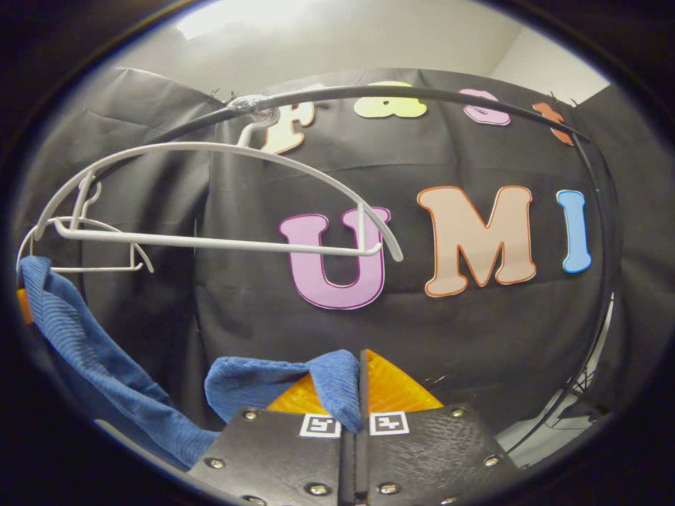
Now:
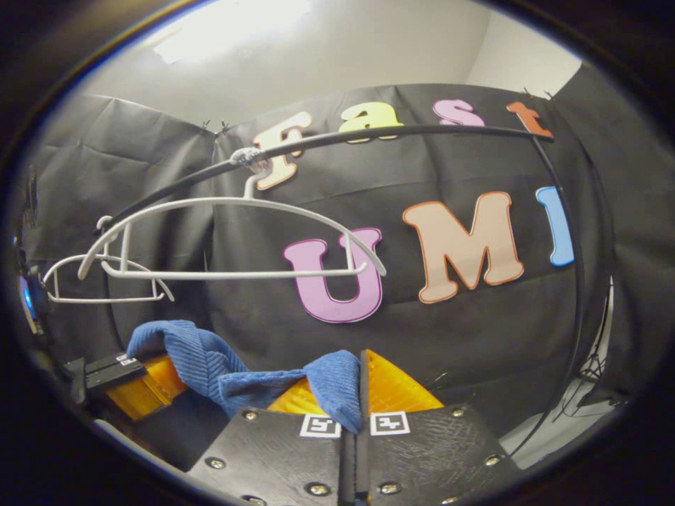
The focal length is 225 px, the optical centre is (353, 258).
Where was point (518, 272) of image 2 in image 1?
[530, 273]
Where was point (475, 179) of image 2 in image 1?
[497, 170]
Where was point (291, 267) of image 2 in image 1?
[287, 242]
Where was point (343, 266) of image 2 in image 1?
[350, 245]
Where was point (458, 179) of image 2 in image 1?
[479, 167]
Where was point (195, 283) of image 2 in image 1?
[182, 255]
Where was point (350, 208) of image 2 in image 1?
[359, 183]
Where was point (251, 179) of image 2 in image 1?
[251, 126]
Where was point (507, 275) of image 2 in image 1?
[519, 276]
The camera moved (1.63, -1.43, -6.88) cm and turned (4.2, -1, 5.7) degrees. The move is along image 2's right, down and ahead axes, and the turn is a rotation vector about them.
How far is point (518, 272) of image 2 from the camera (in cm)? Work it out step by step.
In image 1: (530, 273)
Lens distortion: too large to triangulate
Depth ≈ 57.0 cm
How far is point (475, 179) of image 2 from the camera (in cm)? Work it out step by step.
In image 1: (497, 170)
Lens distortion: too large to triangulate
Depth ≈ 61.0 cm
